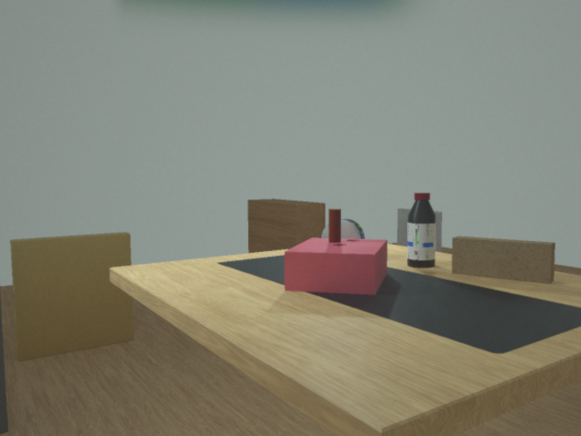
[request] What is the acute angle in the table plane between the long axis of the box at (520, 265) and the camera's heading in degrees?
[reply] 52°
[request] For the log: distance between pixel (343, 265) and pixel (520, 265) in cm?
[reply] 31 cm
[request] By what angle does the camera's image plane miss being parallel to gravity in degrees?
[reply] 5°
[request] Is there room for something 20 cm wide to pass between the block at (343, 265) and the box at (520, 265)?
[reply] No
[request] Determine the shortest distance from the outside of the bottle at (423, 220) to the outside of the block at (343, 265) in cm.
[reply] 8 cm
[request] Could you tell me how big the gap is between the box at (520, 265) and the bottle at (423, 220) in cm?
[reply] 5 cm
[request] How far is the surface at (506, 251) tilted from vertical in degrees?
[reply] 0°
